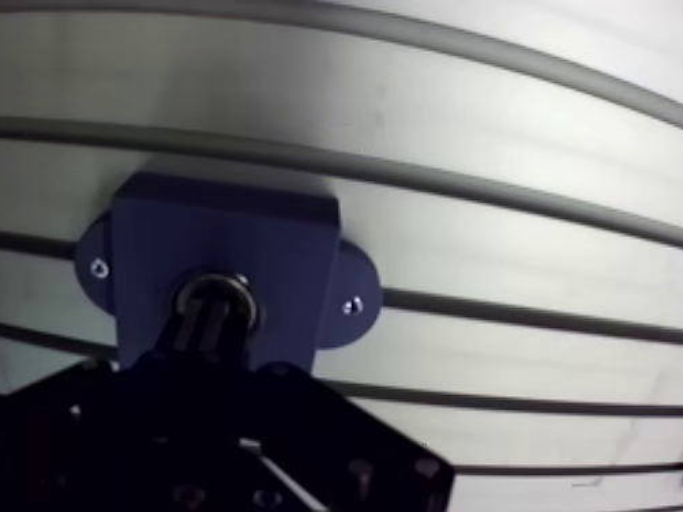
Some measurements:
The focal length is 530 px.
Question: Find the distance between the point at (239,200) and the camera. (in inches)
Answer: 6.7 inches.

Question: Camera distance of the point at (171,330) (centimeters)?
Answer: 15.5 centimeters.

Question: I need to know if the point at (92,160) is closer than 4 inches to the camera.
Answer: No.

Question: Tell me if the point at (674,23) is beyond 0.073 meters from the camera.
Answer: Yes.

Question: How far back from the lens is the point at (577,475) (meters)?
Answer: 0.269 meters.

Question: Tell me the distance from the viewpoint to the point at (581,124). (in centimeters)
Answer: 17.3 centimeters.

